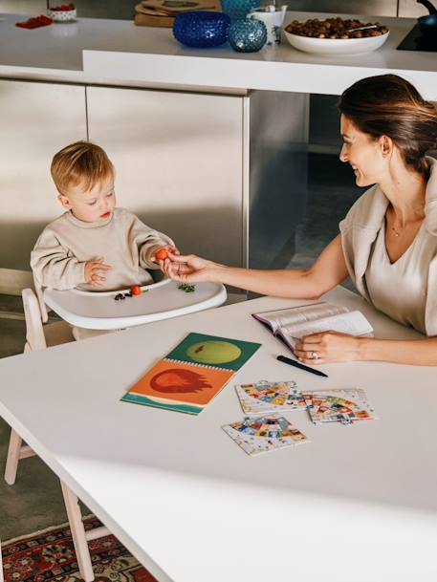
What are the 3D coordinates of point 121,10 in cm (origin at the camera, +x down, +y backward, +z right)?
(-175, -598, -60)

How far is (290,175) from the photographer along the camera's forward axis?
419 cm

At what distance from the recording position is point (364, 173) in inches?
87.4

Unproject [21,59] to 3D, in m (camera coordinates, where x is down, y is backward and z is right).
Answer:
(-0.88, -3.66, -0.75)

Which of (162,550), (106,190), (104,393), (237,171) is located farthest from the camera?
(237,171)

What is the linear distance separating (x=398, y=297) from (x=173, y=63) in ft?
4.77

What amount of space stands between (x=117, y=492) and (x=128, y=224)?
1289 millimetres

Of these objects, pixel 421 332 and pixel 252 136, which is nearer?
pixel 421 332

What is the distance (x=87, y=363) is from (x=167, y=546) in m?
0.65

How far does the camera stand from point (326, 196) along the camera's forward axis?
17.6 ft

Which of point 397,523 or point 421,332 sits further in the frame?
point 421,332

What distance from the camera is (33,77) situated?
3.65 meters

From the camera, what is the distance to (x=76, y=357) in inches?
80.5

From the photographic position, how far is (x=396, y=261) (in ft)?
7.39

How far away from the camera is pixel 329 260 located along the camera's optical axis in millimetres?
2443

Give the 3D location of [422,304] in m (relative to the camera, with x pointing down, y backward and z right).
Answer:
(0.03, -2.22, 0.47)

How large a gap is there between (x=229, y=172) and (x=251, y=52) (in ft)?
1.43

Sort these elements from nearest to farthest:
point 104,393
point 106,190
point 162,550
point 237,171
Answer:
point 162,550 → point 104,393 → point 106,190 → point 237,171

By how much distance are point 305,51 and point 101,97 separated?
78cm

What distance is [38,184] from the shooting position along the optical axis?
379cm

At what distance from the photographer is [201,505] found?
5.10 feet

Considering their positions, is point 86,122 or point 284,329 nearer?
point 284,329

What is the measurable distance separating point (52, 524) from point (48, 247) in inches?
30.3
